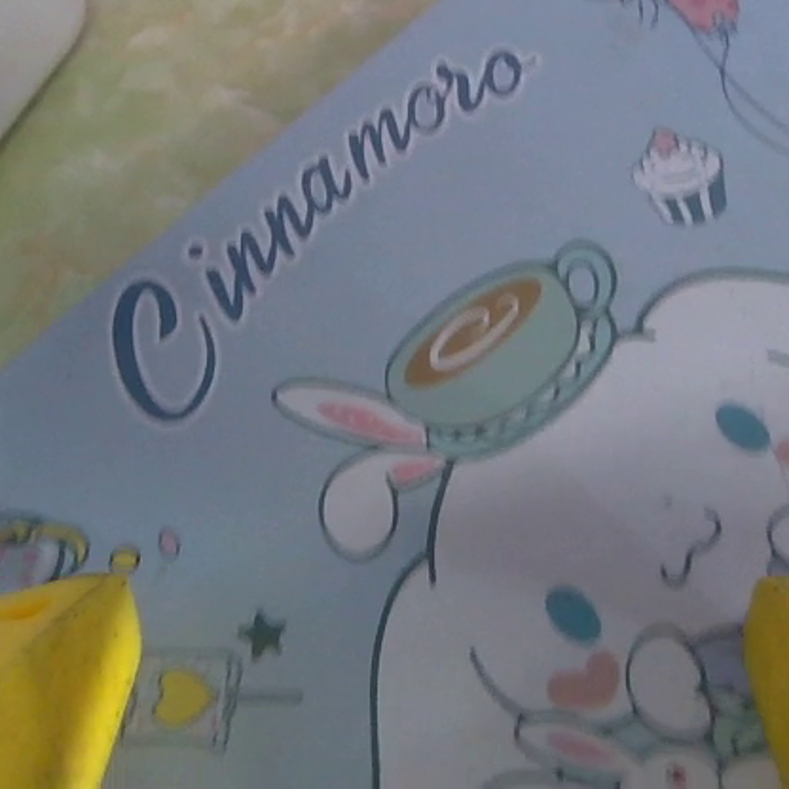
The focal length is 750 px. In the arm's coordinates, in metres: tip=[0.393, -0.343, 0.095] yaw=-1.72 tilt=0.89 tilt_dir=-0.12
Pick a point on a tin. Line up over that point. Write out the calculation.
Tin: at (583, 258)
Spot straight below the gripper: (440, 569)
Gap right in the image ≈ 0.020 m
Gap up in the image ≈ 0.046 m
Image right, in the arm's axes = (cos(yaw), sin(yaw)) = (cos(-1.72), sin(-1.72)) = (-0.149, -0.989)
Image up, in the arm's axes = (-sin(yaw), cos(yaw)) = (0.989, -0.149)
Move = gap right × image right + gap up × image up = 0.020 × (-0.149, -0.989) + 0.046 × (0.989, -0.149) = (0.043, -0.027) m
New position = tip + move = (0.393, -0.343) + (0.043, -0.027) = (0.436, -0.370) m
Length of the move = √(0.043² + (-0.027)²) = 0.051 m
Lined up to begin with (within 0.02 m)? 0.051 ≥ 0.02, so no
